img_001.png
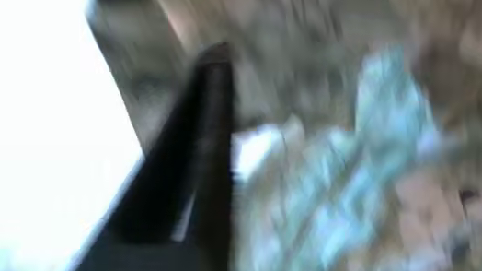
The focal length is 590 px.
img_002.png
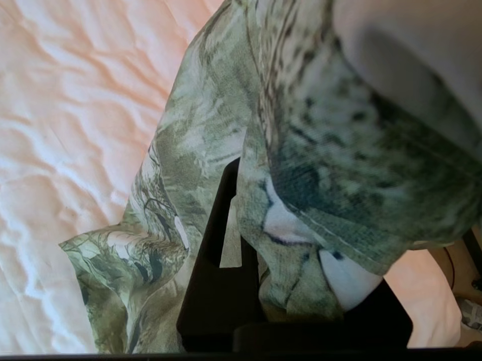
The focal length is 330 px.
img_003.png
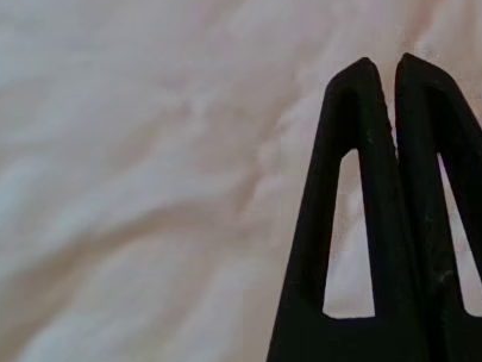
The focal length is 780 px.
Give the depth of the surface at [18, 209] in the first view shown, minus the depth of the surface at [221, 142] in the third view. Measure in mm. 230
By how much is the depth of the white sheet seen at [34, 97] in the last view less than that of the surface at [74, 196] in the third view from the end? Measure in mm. 211
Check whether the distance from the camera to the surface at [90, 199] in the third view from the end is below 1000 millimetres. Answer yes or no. yes
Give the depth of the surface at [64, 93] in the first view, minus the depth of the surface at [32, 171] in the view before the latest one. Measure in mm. 326
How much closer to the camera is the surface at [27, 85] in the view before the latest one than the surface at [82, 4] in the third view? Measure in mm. 84
